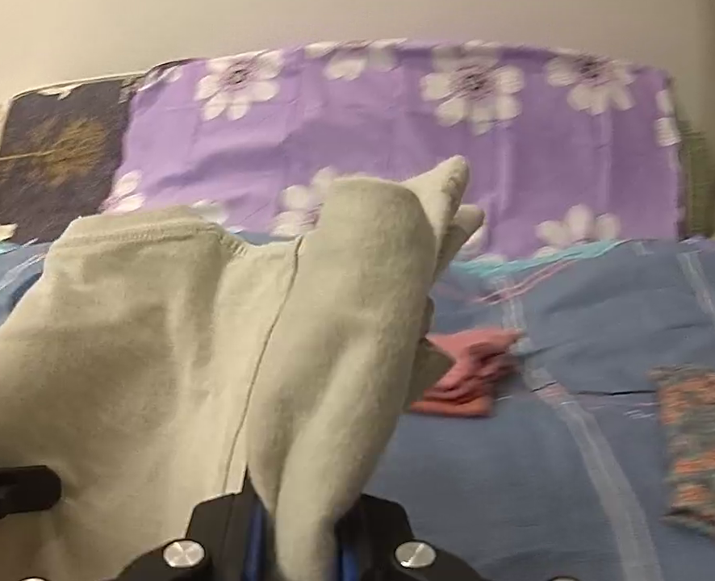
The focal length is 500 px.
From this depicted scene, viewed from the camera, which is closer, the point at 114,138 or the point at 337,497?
the point at 337,497

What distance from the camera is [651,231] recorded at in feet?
3.341

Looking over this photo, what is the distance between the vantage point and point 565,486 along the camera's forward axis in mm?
310

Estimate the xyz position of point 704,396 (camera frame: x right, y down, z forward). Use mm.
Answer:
(348, 93, 396)

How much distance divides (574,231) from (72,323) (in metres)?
1.067

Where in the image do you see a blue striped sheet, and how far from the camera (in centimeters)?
(617, 466), 32.3 centimeters

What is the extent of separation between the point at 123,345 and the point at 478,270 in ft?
2.458

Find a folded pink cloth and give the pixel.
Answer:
[465, 370]

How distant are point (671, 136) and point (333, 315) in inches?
50.44

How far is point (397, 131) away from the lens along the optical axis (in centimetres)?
111.2

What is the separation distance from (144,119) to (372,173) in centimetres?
64.4

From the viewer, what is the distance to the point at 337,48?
1.145 metres

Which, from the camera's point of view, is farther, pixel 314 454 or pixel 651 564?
pixel 651 564

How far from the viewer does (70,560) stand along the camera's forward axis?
0.136 m

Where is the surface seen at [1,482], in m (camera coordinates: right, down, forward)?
(-0.122, 0.065, 0.130)

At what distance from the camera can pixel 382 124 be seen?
111.7cm

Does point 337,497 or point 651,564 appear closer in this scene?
point 337,497

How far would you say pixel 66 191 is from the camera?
1.199 metres

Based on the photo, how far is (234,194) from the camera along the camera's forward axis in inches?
44.73
